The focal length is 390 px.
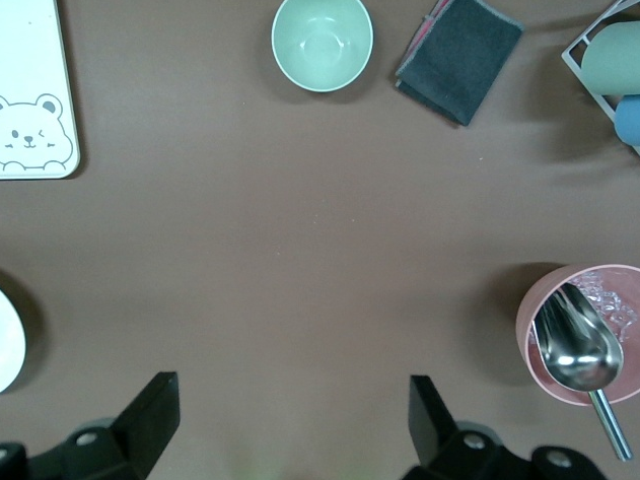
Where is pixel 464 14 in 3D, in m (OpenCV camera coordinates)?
(0.180, -0.282, 0.487)

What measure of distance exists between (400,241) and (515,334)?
0.234 m

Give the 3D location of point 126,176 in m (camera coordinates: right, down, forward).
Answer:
(-0.271, -0.089, 0.548)

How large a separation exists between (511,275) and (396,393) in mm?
253

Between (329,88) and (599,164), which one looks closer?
(329,88)

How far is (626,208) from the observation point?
0.551 m

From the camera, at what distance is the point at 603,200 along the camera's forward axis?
1.801 feet

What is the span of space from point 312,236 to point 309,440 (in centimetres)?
33.9

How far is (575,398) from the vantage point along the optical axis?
1.701 feet

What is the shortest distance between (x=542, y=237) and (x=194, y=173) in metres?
0.504

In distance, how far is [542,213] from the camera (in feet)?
1.817

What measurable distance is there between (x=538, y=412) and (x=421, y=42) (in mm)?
586

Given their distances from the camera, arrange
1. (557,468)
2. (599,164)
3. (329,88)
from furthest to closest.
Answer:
(599,164)
(329,88)
(557,468)

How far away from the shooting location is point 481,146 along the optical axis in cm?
53.5

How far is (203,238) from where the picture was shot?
22.29 inches

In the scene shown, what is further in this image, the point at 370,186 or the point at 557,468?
the point at 370,186

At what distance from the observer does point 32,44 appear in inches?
20.09

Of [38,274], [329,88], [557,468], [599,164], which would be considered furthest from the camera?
[38,274]

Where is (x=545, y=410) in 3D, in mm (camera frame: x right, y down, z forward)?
(361, 274, 620)

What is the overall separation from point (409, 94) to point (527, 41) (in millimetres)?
168

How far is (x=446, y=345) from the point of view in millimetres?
598

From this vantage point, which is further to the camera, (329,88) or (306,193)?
(306,193)

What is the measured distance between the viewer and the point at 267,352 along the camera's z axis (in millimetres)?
603
